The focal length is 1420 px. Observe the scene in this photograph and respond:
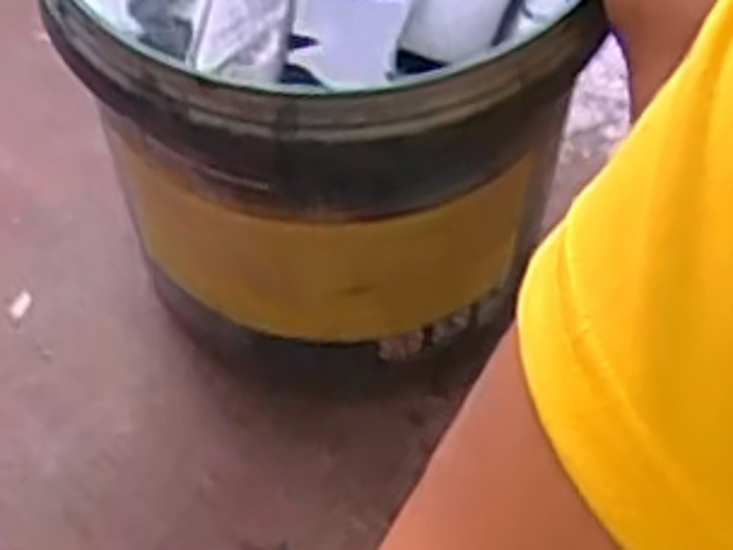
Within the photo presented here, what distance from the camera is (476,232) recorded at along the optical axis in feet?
2.521

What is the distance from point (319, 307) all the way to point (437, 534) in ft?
1.544

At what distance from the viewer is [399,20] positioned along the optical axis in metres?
0.731

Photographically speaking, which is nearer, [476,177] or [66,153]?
[476,177]

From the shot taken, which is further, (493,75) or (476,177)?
(476,177)

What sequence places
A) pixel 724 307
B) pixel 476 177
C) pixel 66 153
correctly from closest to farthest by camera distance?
1. pixel 724 307
2. pixel 476 177
3. pixel 66 153

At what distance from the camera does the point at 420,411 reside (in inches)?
35.56

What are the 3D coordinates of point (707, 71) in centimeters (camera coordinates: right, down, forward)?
(7.2, -4.3, 29.7)

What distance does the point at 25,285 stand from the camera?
37.60 inches

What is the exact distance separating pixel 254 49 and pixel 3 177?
0.369 m

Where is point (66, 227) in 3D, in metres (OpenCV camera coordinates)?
(-0.206, -0.032, 0.967)

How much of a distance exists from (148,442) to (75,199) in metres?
0.194

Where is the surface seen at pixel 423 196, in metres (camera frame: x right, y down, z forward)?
(0.028, -0.039, 0.706)

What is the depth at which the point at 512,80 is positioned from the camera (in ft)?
2.131

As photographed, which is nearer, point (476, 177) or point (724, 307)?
point (724, 307)

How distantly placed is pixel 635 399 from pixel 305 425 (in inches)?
24.36

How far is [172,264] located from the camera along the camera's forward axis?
2.705 feet

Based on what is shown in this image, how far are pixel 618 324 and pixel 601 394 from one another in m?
0.015

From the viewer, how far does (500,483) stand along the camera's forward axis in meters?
0.311

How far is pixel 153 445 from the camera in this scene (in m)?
0.875

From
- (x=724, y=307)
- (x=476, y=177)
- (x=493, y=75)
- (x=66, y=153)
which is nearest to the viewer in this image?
(x=724, y=307)

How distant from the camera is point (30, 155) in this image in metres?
1.015

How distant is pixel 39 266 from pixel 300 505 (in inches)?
9.84
